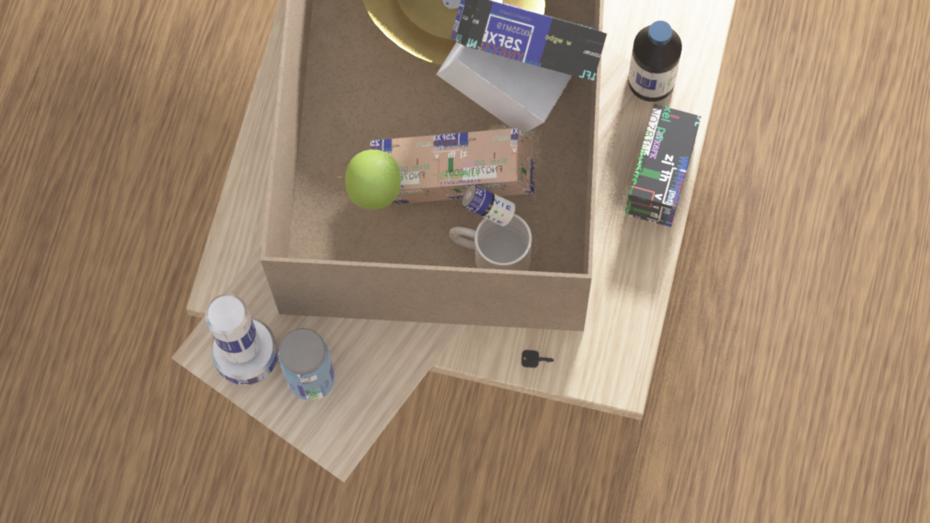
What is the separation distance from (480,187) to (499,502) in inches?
39.39

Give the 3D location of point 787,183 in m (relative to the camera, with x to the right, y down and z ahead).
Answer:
(0.578, -0.140, 3.554)

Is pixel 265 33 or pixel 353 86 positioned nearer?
pixel 353 86

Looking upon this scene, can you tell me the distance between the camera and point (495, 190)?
2563 millimetres

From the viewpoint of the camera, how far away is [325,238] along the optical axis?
263.0cm

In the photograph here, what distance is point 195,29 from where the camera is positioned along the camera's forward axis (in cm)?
366.9

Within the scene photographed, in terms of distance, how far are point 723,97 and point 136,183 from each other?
107.6 centimetres

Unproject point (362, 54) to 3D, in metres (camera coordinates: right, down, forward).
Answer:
(-0.141, -0.284, 2.715)

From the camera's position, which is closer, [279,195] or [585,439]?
[279,195]

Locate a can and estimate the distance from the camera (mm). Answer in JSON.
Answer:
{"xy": [232, 327], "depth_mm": 2418}

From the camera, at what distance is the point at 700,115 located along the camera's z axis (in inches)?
102.34

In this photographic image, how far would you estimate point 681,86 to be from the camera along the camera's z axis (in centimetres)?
269.7

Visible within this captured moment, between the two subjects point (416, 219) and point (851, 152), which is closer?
point (416, 219)

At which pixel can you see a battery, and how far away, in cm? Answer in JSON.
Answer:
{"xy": [488, 205], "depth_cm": 250.9}

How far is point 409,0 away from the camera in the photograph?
2.629m

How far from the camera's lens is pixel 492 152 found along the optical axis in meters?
2.532

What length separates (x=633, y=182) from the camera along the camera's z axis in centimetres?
257.1

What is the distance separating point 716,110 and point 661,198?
1.077 m

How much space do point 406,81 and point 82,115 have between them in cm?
110.5
